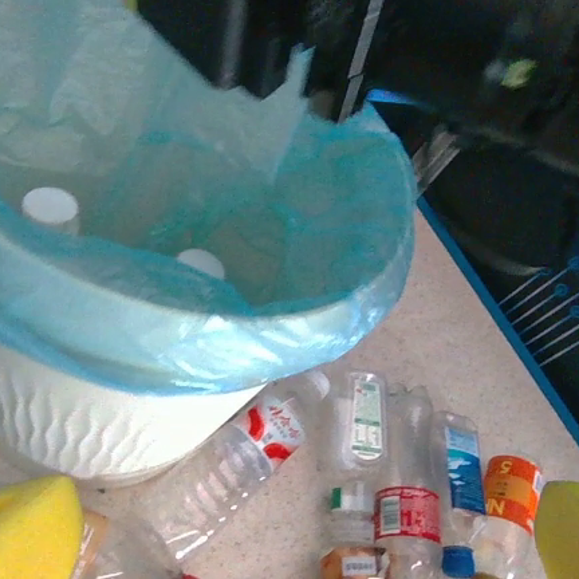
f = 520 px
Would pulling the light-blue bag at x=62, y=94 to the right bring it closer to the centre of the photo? yes
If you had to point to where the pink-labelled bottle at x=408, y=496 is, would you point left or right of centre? right
